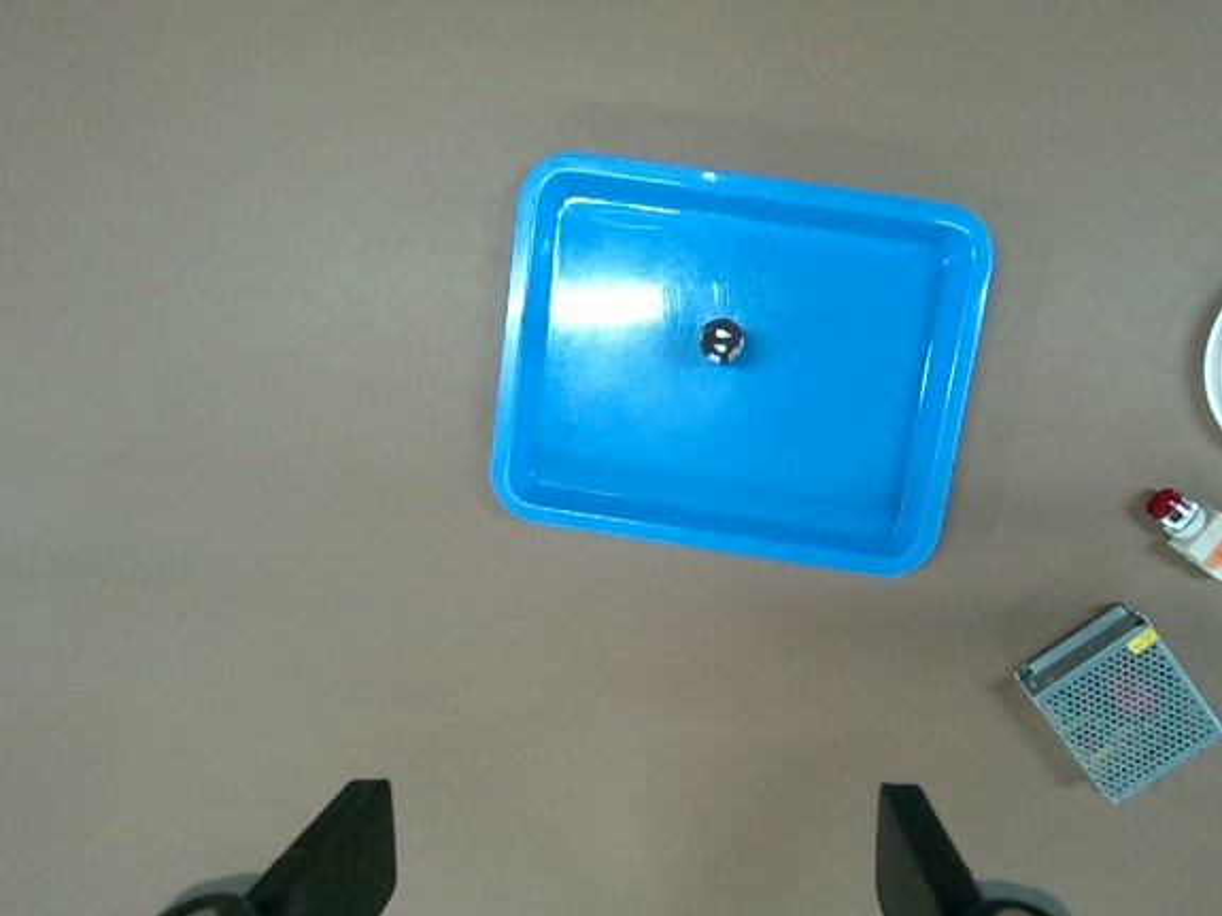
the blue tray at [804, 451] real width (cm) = 33.3
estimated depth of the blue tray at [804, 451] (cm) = 62.1
